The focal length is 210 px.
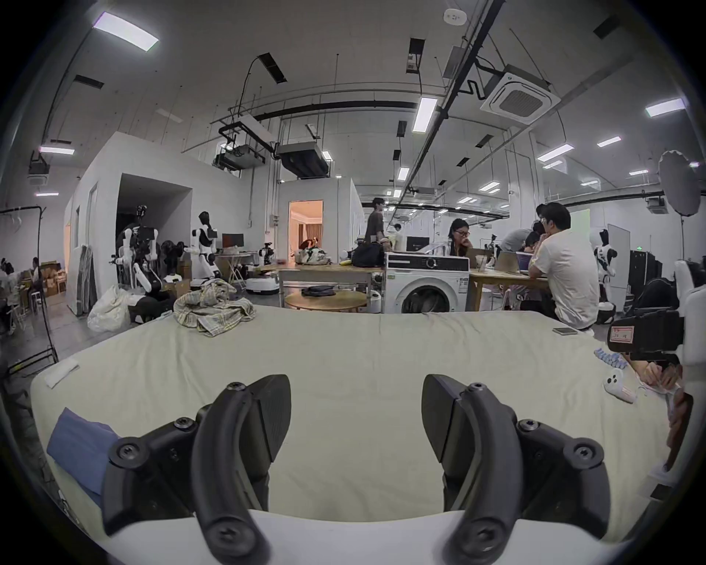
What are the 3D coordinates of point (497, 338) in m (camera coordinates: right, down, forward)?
(0.529, 0.205, 0.635)

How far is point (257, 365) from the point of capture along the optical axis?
0.478 m

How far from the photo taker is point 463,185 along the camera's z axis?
7.287 meters

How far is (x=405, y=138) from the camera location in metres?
6.299

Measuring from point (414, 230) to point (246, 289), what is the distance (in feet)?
21.048

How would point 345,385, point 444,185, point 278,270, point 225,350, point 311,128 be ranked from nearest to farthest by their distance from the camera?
point 345,385
point 225,350
point 278,270
point 311,128
point 444,185

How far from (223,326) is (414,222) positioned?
26.705 ft

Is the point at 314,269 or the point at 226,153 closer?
the point at 314,269

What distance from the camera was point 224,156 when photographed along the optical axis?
13.610ft

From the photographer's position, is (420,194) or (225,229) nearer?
(225,229)

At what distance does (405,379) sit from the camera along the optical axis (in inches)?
17.62

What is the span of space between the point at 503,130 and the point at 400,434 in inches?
325.00

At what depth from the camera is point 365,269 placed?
147.9 cm

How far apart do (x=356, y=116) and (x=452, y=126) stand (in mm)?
3102

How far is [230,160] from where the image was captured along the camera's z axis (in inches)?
171.90

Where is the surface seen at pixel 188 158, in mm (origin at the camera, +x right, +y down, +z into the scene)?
(-3663, -2773, 3151)

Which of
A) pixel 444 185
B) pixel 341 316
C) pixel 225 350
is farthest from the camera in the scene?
pixel 444 185

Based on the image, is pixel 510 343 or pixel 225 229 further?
pixel 225 229

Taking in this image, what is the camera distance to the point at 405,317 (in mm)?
932

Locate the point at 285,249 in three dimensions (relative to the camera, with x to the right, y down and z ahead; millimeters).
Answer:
(-2142, -1046, 6299)

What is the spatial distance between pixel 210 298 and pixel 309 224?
6.276 meters

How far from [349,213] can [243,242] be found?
318.9 cm

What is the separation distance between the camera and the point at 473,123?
463.5 centimetres
